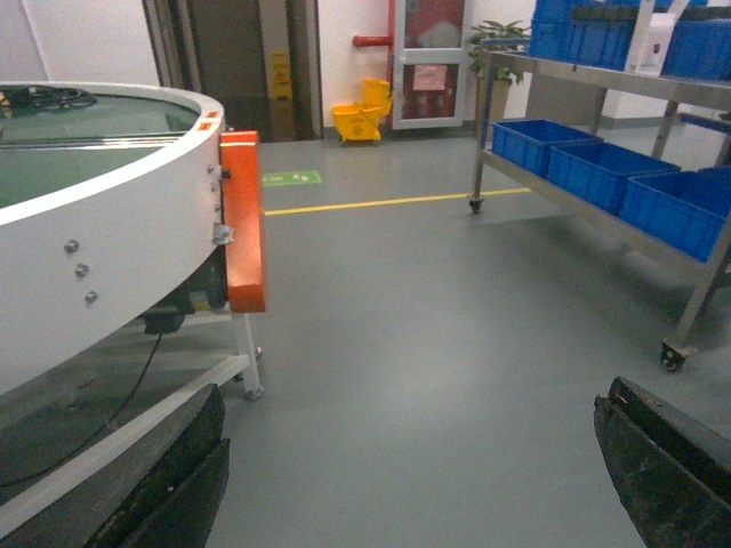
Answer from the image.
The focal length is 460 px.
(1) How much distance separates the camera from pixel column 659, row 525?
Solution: 0.093 metres
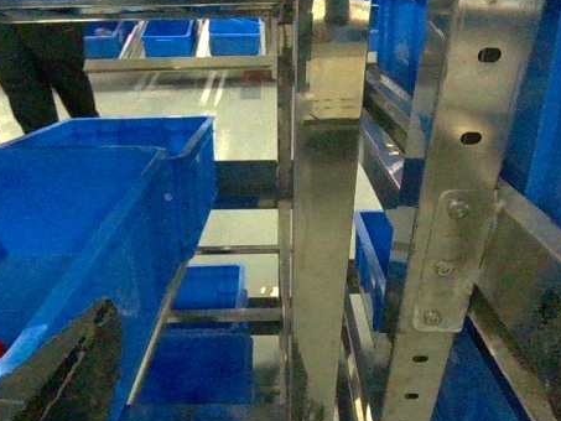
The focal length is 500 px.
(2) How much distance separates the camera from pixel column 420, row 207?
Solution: 0.337 metres
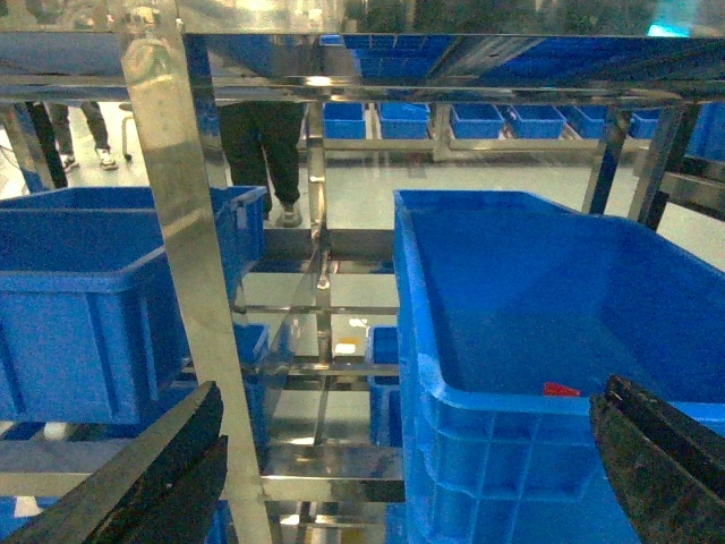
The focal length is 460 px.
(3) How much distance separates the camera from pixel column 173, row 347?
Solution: 0.541 metres
